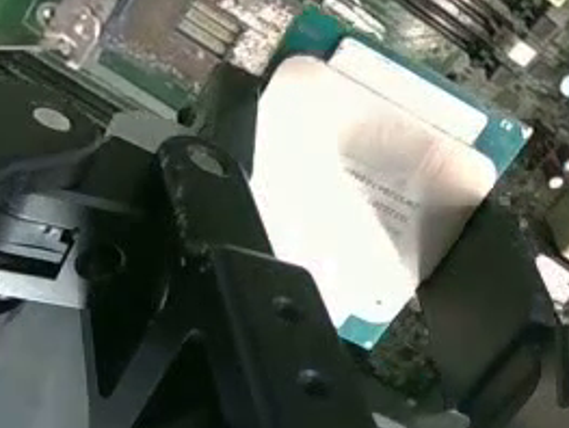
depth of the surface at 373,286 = 155 mm
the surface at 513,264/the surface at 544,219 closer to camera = The surface at 513,264
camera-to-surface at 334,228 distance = 149 mm
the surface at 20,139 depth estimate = 98 mm
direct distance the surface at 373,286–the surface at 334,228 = 14 mm
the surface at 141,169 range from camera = 117 mm
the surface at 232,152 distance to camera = 125 mm
